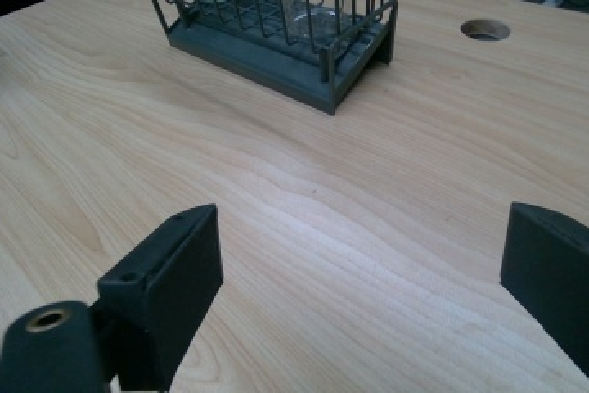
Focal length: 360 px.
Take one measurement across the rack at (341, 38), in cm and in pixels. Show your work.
Physical size ~ 19.8 cm
Edge pixels: (197, 57), (391, 57)
Size in pixels = 391 - 197 = 194 px
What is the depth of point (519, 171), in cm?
24.3
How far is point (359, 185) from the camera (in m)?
0.245
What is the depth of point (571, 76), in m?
0.309
